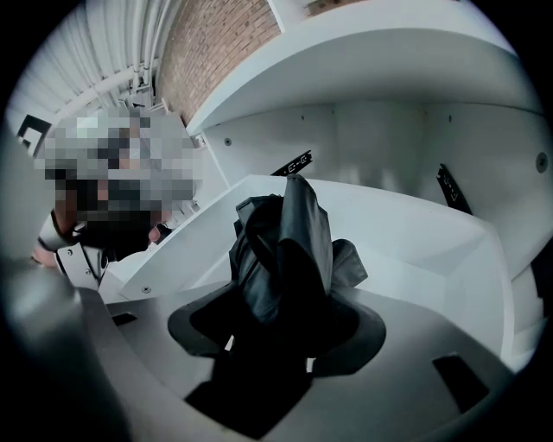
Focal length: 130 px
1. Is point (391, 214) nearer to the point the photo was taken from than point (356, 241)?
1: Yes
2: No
1
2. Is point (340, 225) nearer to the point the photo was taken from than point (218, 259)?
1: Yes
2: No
1
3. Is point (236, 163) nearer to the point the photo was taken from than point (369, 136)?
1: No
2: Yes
2
